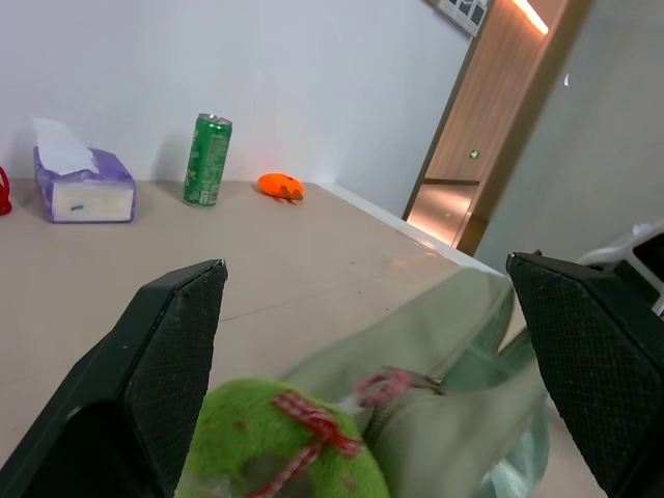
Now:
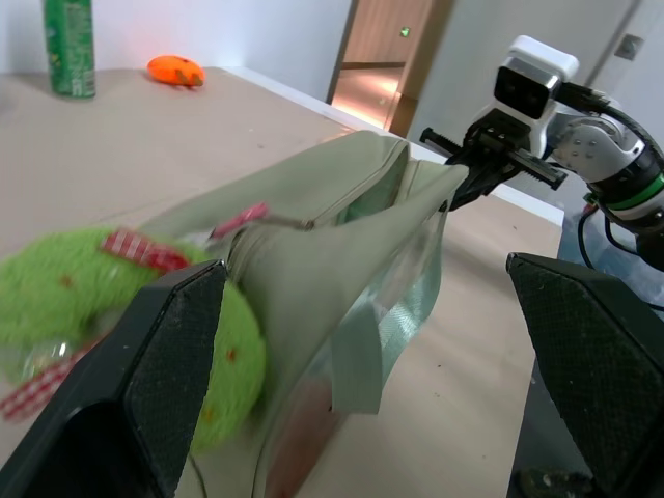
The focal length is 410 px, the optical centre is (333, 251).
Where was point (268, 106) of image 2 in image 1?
[356, 222]
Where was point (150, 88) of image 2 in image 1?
[259, 200]
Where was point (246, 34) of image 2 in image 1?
[341, 157]
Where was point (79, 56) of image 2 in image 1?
[212, 173]
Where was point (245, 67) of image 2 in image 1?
[337, 184]
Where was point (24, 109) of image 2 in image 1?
[161, 212]
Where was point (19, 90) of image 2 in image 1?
[158, 196]
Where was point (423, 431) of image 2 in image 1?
out of view
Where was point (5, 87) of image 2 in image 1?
[149, 193]
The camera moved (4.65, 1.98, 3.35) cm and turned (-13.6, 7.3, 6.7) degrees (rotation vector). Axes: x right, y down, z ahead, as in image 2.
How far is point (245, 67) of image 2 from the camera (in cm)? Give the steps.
Match in image 1: (337, 184)
Lens distortion: small
Corrected for the turn = (337, 184) rotated by (13.6, -7.3, -6.7) degrees = (268, 80)
Parallax in x = 268 − 245 = 23 px
Pixels from centre = 268 − 333 = -65 px
Depth = (focal length × move right − pixels from centre × move ahead) ÷ parallax = (410 × 4.65 − (-65) × 3.35) ÷ 23 = (1906.5 − (-217.75)) ÷ 23 = 2124.25 ÷ 23 = 92.4 cm
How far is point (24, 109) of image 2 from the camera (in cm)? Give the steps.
Match in image 1: (161, 212)
Lens distortion: too large to triangulate
Depth by eye ≈ 49.3 cm
